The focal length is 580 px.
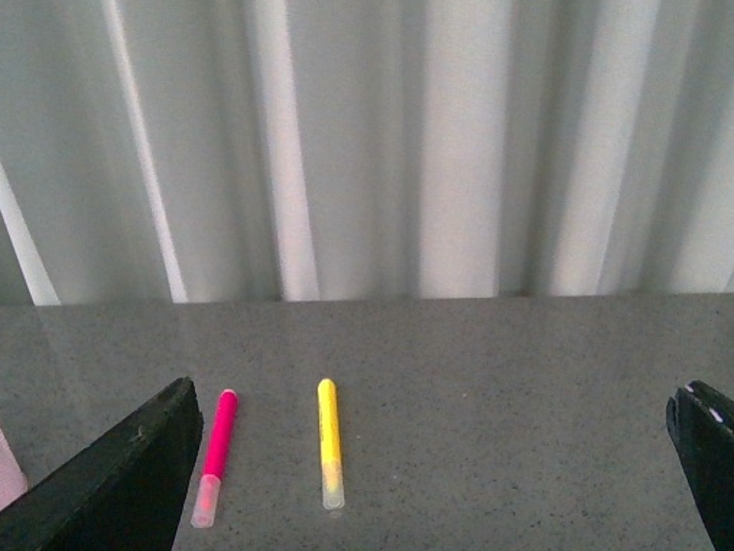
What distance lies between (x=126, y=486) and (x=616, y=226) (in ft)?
2.035

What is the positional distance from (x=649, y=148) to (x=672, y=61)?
0.087 meters

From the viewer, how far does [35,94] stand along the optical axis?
0.564 meters

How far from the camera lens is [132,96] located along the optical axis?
54.3cm

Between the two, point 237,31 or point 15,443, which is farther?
point 237,31

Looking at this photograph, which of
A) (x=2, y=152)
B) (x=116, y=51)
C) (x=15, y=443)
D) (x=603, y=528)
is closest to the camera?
(x=603, y=528)

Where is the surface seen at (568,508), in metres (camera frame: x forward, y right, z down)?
(0.408, 0.144, 0.166)

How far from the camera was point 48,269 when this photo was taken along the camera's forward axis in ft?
2.127

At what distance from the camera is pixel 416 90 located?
22.54 inches

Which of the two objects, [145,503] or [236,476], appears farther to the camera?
[236,476]

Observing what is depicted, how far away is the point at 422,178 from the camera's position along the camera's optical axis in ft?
2.020

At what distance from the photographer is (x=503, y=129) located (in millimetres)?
569

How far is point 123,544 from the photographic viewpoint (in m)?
0.078

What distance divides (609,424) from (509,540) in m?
0.151

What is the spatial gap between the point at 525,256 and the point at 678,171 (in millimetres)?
189

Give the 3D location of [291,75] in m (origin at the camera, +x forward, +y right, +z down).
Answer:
(0.534, -0.070, -0.186)

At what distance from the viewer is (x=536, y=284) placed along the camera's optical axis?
694 millimetres

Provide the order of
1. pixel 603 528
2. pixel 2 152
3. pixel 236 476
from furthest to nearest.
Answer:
1. pixel 2 152
2. pixel 236 476
3. pixel 603 528

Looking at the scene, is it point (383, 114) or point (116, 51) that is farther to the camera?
point (383, 114)

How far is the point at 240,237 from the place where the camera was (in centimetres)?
67.0

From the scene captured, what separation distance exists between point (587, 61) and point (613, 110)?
0.053m

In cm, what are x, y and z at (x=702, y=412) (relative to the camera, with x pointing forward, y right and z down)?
(8.9, 5.3, 2.2)

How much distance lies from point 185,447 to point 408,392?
1.437ft
